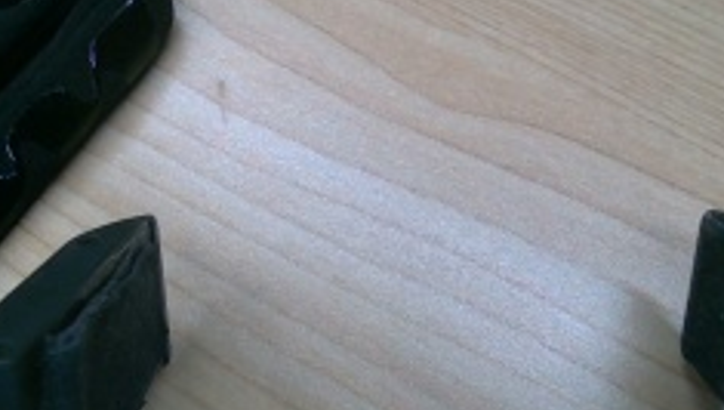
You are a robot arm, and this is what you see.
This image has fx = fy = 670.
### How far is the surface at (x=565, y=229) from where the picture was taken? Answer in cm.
11.2 cm from the camera.

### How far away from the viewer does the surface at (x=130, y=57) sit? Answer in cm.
The camera is 12.3 cm from the surface at (x=130, y=57).

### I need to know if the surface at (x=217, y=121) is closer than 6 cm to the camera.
no

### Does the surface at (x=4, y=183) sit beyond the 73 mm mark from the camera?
yes

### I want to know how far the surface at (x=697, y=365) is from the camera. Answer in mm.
Roughly 98 mm from the viewpoint.

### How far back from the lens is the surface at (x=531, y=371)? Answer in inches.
Looks like 4.0 in.

